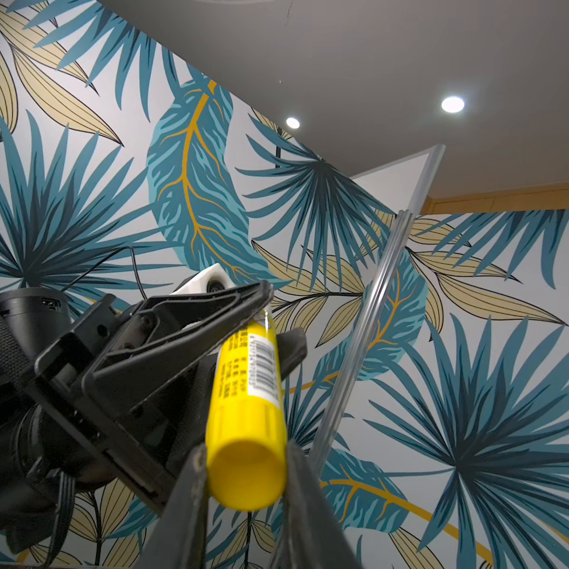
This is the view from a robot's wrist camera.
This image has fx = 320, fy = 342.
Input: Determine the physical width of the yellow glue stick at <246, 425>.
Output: The yellow glue stick at <246, 425> is roughly 22 millimeters across.
